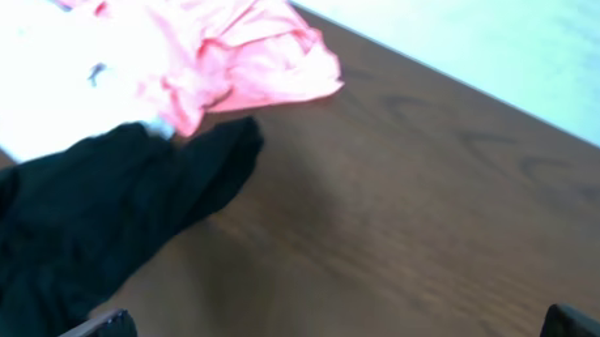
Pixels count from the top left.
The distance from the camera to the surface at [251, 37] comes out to 0.518 m.
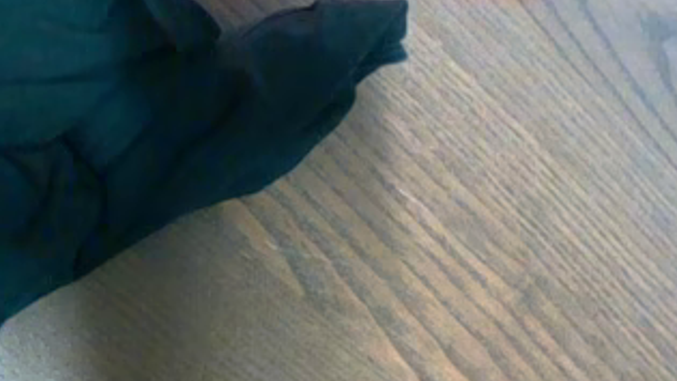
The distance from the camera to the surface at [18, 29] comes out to 0.198 m.
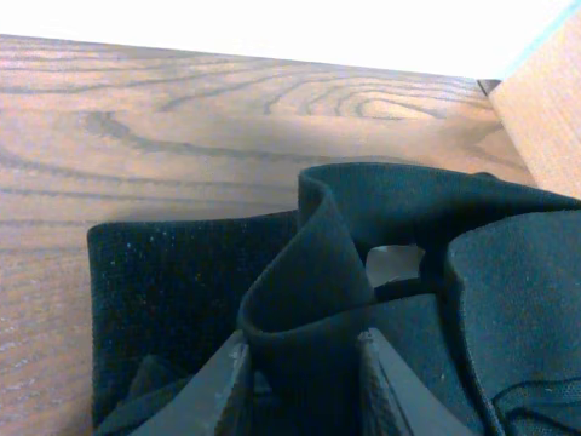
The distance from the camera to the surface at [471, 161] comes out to 0.367 m.
